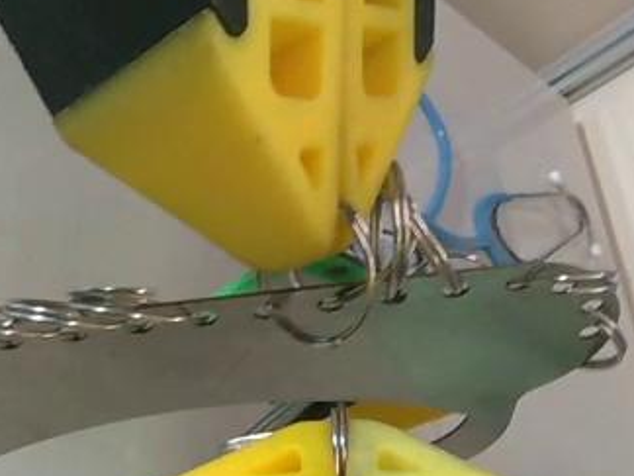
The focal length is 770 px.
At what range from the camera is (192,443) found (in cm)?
31.7

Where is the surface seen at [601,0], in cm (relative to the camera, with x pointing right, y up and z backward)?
(30.0, 24.9, -78.6)

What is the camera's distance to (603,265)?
0.690 m

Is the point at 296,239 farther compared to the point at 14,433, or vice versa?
the point at 14,433

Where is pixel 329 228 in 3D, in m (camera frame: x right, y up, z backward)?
(0.002, 0.001, -0.107)

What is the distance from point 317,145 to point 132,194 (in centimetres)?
26.0

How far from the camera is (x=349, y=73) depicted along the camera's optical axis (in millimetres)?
109

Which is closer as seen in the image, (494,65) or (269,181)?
(269,181)

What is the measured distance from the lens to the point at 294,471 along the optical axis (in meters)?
0.082

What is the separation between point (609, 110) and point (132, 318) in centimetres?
80.7

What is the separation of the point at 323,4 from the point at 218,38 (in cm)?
2.0

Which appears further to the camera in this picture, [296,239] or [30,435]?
[30,435]

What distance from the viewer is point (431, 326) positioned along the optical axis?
11.5cm

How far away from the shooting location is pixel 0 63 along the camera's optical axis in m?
0.330

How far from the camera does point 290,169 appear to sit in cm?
10.0

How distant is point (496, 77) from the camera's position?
2.332 ft
